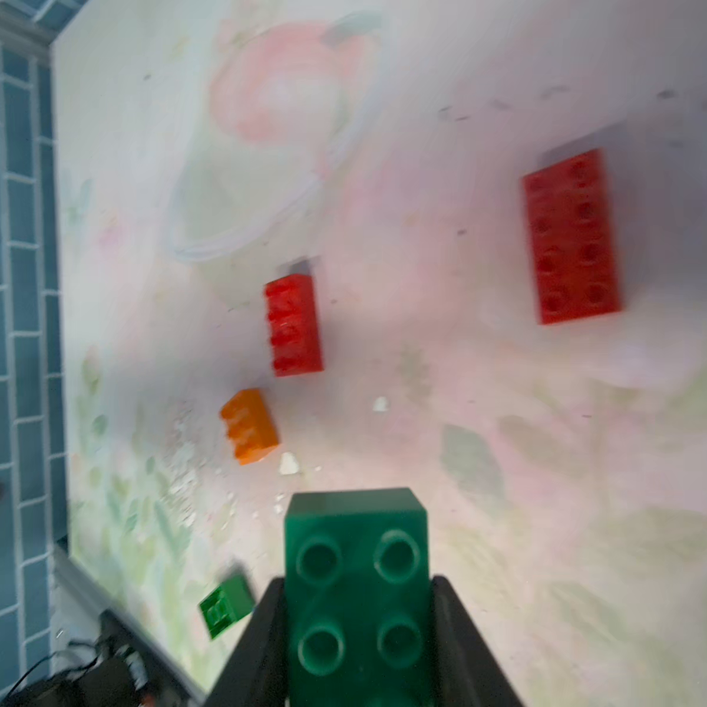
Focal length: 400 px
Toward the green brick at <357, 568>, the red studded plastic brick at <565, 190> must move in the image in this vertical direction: down.
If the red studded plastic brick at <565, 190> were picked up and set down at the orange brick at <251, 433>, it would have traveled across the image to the left.
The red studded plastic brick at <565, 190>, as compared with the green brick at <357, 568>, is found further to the right in the image.
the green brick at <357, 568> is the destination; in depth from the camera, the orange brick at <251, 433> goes closer
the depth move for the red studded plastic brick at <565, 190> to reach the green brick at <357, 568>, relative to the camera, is closer
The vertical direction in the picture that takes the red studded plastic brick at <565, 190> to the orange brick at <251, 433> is down.
